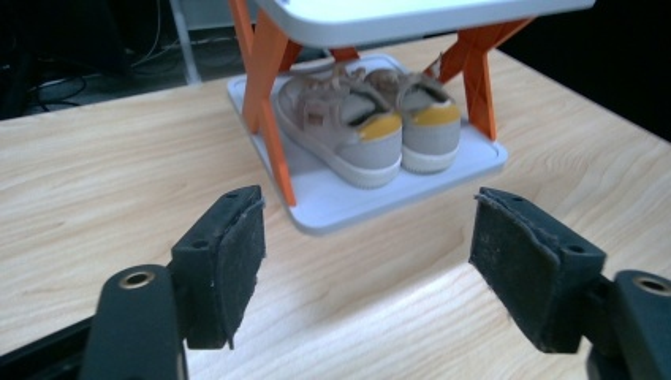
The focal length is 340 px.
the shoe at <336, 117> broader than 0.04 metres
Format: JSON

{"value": true}

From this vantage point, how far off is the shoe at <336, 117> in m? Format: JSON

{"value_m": 0.294}

